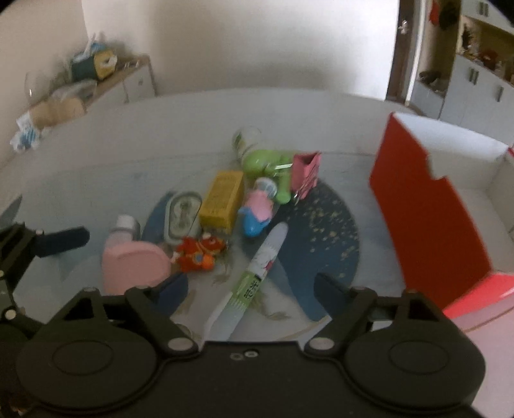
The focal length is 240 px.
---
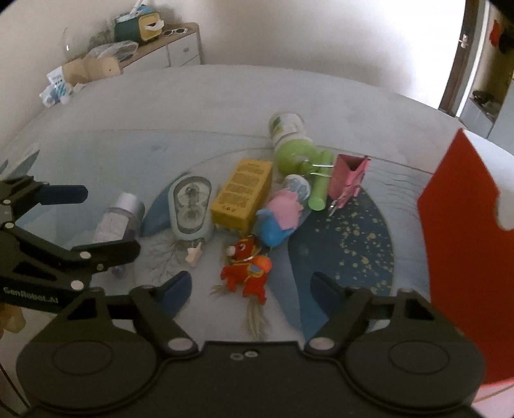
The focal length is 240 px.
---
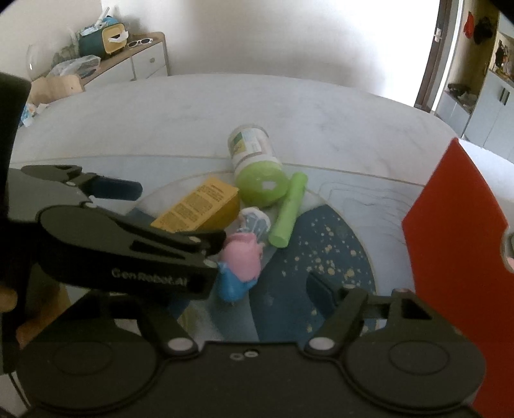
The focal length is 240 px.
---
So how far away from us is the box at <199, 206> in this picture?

Roughly 18.3 centimetres.

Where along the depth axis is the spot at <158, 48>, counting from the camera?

Roughly 82.7 centimetres.

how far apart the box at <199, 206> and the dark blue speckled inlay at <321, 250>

Roughly 10.6 centimetres.

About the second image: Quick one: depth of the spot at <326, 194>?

Roughly 23.1 centimetres.

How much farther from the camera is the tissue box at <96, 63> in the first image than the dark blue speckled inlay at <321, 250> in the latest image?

47.2 centimetres.

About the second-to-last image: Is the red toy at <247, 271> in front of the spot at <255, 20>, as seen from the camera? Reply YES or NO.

YES.

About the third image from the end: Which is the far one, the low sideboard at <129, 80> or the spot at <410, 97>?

The spot at <410, 97>.

